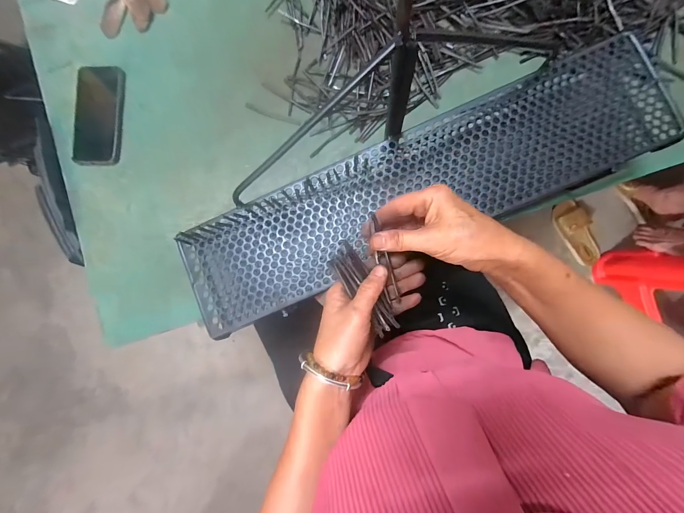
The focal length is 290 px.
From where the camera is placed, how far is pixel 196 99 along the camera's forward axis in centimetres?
46.1

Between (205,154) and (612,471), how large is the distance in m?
0.56

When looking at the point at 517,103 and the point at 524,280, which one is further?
the point at 517,103

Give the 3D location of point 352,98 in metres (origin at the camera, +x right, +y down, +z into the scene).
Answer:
(0.016, -0.244, 0.446)

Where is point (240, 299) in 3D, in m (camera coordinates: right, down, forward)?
(-0.124, 0.052, 0.353)

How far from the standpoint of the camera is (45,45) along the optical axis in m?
0.50

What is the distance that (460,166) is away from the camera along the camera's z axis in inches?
13.73

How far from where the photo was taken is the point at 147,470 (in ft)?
3.64

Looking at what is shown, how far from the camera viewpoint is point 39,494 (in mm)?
1082

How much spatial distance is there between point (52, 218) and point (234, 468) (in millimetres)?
1040

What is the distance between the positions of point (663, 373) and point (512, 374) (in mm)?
131

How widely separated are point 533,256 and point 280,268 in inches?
10.36

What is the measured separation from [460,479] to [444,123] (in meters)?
0.35

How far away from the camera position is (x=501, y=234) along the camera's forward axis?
0.25 m

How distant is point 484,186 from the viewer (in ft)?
1.13

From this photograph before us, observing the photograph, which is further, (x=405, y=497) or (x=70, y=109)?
(x=70, y=109)

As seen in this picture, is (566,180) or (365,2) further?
(365,2)

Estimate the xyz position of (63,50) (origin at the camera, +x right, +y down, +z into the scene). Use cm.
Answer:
(-47.7, -35.4, 49.7)

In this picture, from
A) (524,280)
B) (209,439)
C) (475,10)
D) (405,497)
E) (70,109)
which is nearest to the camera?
(405,497)

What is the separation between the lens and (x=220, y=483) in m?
1.09

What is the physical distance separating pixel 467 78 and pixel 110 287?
2.116ft

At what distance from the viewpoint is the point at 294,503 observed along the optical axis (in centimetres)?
27.7

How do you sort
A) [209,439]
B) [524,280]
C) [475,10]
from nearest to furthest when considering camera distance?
[524,280] → [475,10] → [209,439]
